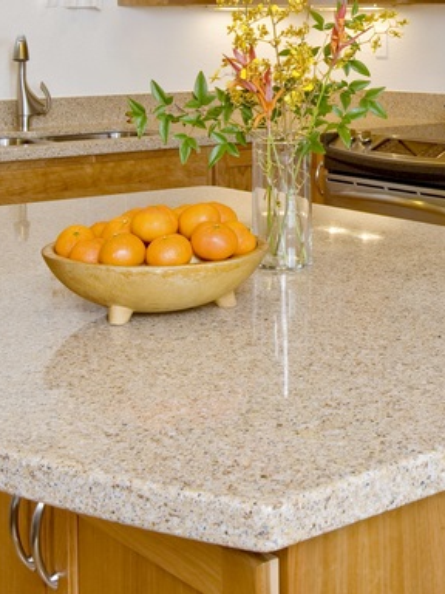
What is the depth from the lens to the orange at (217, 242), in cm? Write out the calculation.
Opposite edges: (189, 240), (239, 240)
True span parallel to the image plane ≈ 6.5 cm
Span in pixels = 239 − 189 = 50 px
Focal length ≈ 1350 px
Depth = focal length × true span ÷ span in pixels = 1350 × 6.5 ÷ 50 = 175.5 cm
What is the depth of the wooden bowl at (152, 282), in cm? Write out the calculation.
Opposite edges: (41, 257), (262, 260)
True span parallel to the image plane ≈ 28.0 cm
Span in pixels = √((262 − 41)² + (260 − 257)²) = 221 px
Depth = focal length × true span ÷ span in pixels = 1350 × 28.0 ÷ 221 = 171.0 cm
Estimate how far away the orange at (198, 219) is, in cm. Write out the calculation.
Opposite edges: (178, 231), (218, 210)
True span parallel to the image plane ≈ 5.9 cm
Span in pixels = √((218 − 178)² + (231 − 210)²) = 45 px
Depth = focal length × true span ÷ span in pixels = 1350 × 5.9 ÷ 45 = 177.0 cm
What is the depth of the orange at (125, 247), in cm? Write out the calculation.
Opposite edges: (99, 249), (146, 249)
True span parallel to the image plane ≈ 5.9 cm
Span in pixels = 146 − 99 = 47 px
Depth = focal length × true span ÷ span in pixels = 1350 × 5.9 ÷ 47 = 169.5 cm
